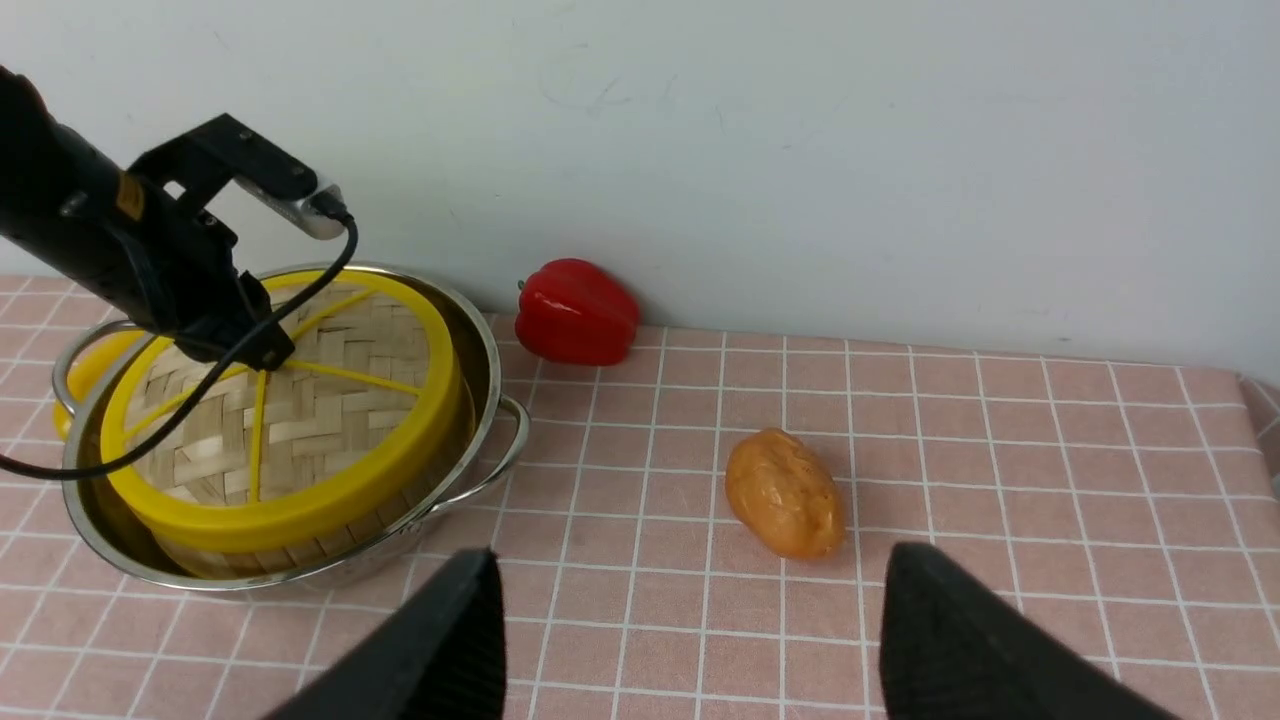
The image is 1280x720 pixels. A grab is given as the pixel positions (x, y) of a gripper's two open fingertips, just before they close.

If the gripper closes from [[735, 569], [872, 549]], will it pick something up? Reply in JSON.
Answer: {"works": false, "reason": "slips"}

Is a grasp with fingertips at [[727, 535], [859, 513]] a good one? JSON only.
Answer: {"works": true}

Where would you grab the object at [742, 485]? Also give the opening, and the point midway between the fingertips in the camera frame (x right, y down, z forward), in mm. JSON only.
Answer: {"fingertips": [[717, 519], [843, 478]], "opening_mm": 88, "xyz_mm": [79, 79, 584]}

